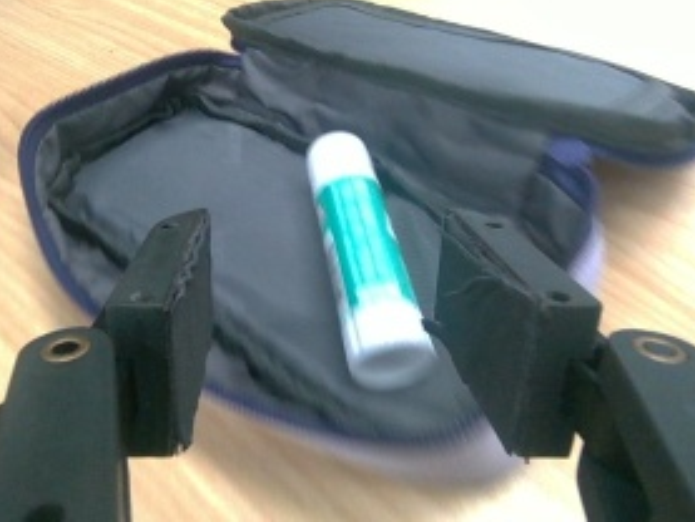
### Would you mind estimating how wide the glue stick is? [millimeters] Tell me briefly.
About 25 mm across.

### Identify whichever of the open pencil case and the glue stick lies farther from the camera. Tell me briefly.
The open pencil case is the farther one.

